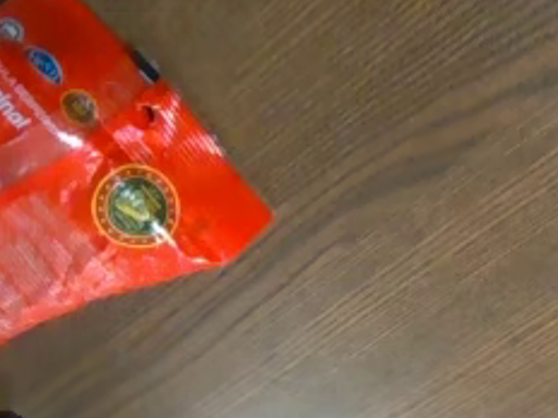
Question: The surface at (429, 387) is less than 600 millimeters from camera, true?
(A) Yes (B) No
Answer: (A)

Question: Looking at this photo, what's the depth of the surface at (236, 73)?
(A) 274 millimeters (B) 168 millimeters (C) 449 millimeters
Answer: (A)

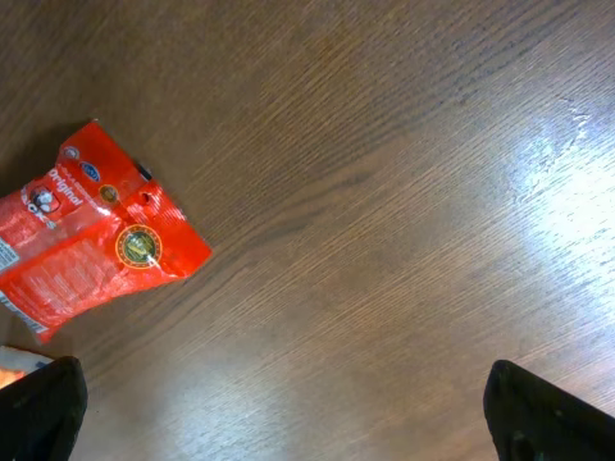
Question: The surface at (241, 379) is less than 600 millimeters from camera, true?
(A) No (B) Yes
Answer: (B)

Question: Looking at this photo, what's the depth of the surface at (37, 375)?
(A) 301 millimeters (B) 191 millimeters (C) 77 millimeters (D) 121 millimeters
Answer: (C)

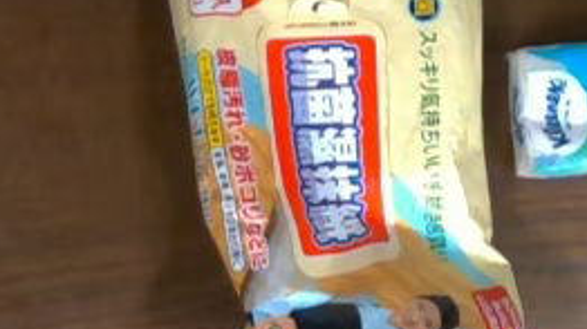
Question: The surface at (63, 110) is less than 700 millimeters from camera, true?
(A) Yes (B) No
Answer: (A)

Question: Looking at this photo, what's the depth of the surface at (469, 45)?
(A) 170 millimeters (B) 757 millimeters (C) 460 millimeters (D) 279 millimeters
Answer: (D)

